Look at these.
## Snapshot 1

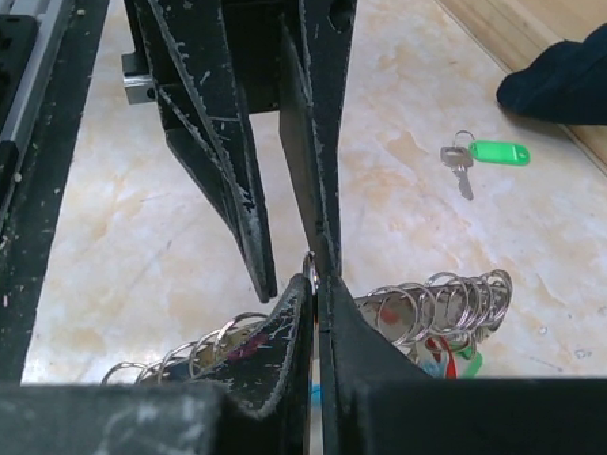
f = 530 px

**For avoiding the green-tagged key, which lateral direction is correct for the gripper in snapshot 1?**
left

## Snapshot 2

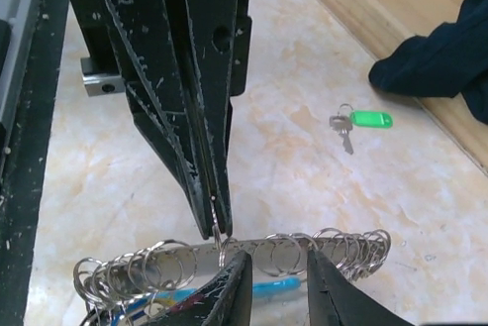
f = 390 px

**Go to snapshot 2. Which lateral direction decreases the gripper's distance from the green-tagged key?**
right

